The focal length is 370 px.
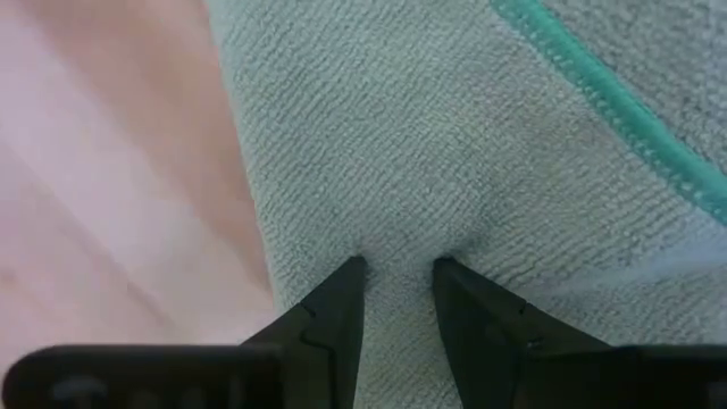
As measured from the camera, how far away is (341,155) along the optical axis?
0.101 metres

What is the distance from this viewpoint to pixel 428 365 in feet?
0.376

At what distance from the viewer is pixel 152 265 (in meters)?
0.128

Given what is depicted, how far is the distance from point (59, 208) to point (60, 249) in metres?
0.017

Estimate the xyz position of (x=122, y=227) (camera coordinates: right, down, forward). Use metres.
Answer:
(-0.083, 0.007, 0.126)

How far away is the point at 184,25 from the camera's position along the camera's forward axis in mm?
101

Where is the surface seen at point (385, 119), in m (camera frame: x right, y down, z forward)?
(0.005, -0.023, 0.097)

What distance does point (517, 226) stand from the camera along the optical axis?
0.316 ft

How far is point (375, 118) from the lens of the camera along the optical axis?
0.097 m

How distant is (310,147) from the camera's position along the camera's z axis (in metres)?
0.103

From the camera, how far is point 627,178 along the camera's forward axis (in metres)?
0.088

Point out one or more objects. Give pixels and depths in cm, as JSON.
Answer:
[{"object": "teal-stitched hem", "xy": [601, 97], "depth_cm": 8.5}, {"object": "sage green towel", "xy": [397, 245], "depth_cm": 10.4}]

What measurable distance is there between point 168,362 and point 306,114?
76mm

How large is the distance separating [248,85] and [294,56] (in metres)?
0.016

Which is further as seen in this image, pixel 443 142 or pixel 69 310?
pixel 69 310

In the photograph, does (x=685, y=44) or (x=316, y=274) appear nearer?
(x=685, y=44)
